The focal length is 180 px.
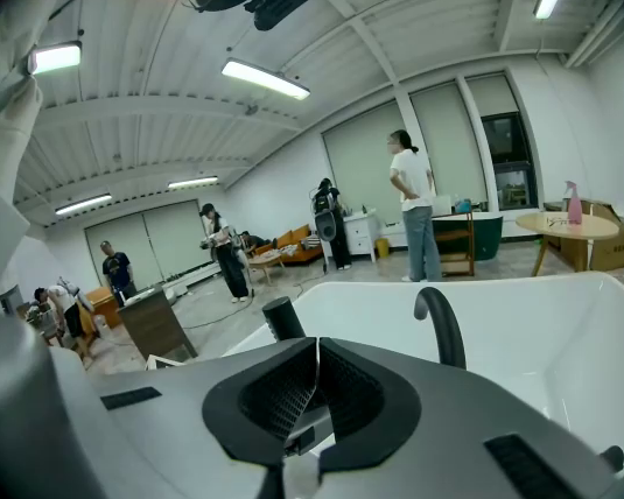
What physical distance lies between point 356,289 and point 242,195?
4.77 meters

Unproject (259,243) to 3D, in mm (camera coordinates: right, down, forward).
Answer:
(-1347, -165, 4445)

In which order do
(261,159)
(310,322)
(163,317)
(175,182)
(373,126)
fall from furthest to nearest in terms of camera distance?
(261,159), (175,182), (373,126), (163,317), (310,322)

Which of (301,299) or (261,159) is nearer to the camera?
(301,299)

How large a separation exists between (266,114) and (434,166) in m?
2.68

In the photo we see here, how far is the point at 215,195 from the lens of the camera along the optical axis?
499.4 cm

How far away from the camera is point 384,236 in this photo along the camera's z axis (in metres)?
2.86

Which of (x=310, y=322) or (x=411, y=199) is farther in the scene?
(x=411, y=199)

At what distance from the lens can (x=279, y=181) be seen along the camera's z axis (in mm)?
3841

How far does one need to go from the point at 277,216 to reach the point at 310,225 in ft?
3.27

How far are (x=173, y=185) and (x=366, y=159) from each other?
380.0cm

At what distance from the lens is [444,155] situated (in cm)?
202.8

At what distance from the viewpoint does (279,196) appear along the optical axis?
3971mm

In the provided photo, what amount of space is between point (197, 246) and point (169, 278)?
118.5 cm

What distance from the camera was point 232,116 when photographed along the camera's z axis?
194.4cm

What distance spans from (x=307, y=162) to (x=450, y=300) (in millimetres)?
3406

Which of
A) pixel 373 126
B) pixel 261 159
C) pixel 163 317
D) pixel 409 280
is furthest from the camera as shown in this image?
pixel 261 159

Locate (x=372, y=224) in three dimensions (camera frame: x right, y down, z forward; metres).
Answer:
(0.964, -0.402, 2.695)

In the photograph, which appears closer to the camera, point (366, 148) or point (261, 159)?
point (366, 148)

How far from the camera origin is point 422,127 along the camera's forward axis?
206.4cm

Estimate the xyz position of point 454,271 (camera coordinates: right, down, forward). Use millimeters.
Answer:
(1455, 221, 1487)

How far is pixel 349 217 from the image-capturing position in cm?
266.2

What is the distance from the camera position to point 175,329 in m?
1.32
